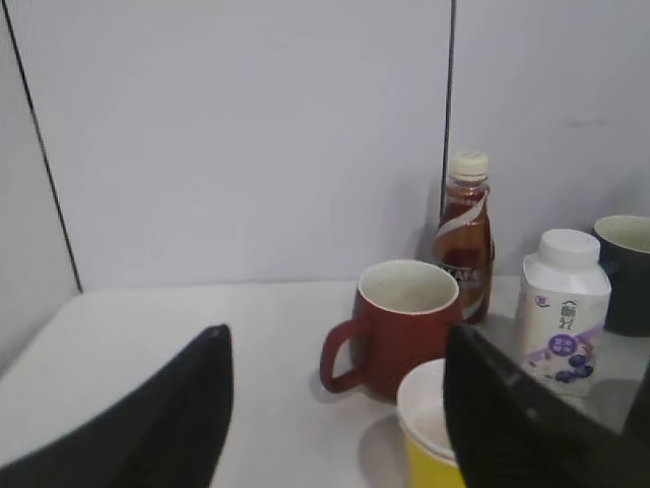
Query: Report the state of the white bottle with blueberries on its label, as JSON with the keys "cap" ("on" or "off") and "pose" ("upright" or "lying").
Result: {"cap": "on", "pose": "upright"}
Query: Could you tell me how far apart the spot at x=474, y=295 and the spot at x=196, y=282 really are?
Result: 0.293 meters
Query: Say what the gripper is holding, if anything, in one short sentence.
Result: The gripper isn't holding anything.
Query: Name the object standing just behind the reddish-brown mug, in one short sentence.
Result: A brown bottle with a light-coloured cap stands just behind the mug.
